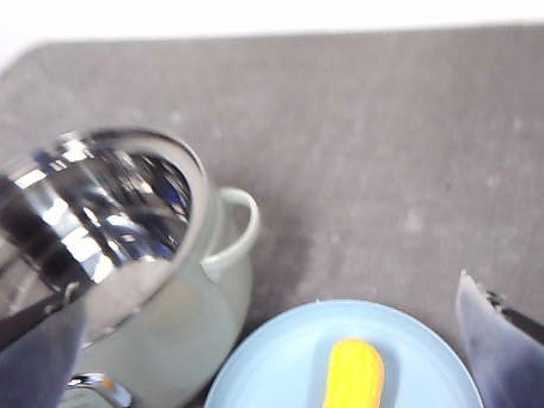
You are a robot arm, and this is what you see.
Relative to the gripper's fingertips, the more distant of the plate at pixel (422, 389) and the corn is the plate.
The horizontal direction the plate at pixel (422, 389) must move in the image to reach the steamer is left.
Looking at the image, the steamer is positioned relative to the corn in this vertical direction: up.
